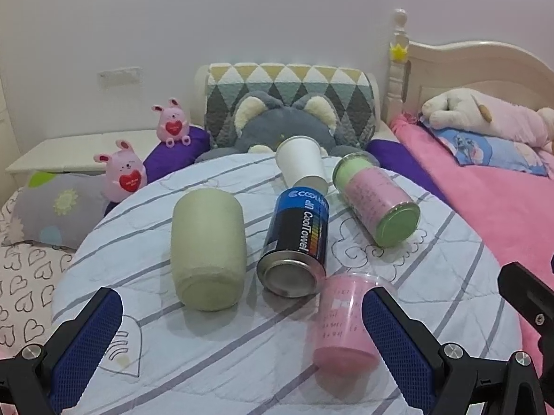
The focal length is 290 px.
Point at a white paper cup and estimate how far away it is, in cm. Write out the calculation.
Location: (302, 163)
Opposite edges: (281, 173), (323, 162)
Size in the image = √((323 - 281)² + (173 - 162)²) = 43 px
Actual size ≈ 6.2 cm
Distance from the camera = focal length · actual size / size in the image = 290 · 6.2 / 43 = 41.8 cm
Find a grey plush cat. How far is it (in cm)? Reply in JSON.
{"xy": [284, 128], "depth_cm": 92.8}
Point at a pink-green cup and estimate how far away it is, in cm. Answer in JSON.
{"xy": [381, 203], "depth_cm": 29.7}
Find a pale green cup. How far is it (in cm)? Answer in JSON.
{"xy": [207, 254], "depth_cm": 23.9}
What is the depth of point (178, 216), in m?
0.279
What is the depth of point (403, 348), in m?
0.073
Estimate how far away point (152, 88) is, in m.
1.259
